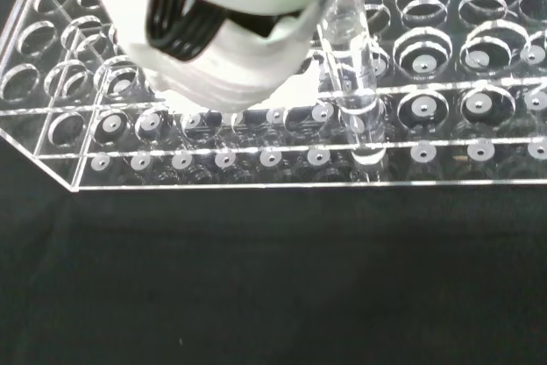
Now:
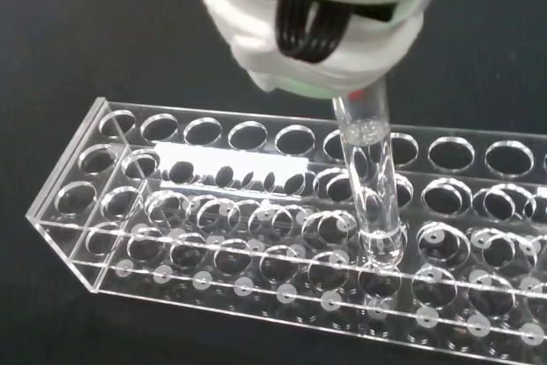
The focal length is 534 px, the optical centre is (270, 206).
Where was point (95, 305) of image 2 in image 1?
[77, 202]
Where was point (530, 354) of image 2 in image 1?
[542, 168]
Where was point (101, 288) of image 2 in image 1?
[80, 185]
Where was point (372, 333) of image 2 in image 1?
[364, 180]
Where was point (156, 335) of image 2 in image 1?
[143, 221]
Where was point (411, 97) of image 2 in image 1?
out of view
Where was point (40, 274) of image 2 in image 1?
[18, 182]
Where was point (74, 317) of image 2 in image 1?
[59, 217]
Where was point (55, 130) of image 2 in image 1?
hidden
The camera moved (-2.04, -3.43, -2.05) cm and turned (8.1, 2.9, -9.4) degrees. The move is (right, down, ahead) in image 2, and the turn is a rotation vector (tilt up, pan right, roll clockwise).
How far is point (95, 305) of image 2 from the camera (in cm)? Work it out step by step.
Match in image 1: (77, 202)
Lens distortion: small
With the camera's turn undone = (77, 202) rotated by (-8.1, -2.9, 9.4) degrees = (42, 244)
Parallax in y = 244 - 305 = -61 px
Pixels from centre = 244 - 206 = 38 px
Depth = (focal length × move down - pixels from centre × move ahead) / parallax = (534 × (-3.43) - 38 × (-2.05)) / (-61) = (-1831.62 - (-77.9)) / (-61) = -1753.72 / (-61) = 28.7 cm
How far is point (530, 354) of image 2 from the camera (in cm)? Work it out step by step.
Match in image 1: (542, 168)
Lens distortion: small
With the camera's turn undone = (542, 168) rotated by (-8.1, -2.9, 9.4) degrees = (507, 285)
Parallax in y = 285 - 354 = -69 px
Pixels from centre = 285 - 206 = 79 px
Depth = (focal length × move down - pixels from centre × move ahead) / parallax = (534 × (-3.43) - 79 × (-2.05)) / (-69) = (-1831.62 - (-161.95)) / (-69) = -1669.67 / (-69) = 24.2 cm
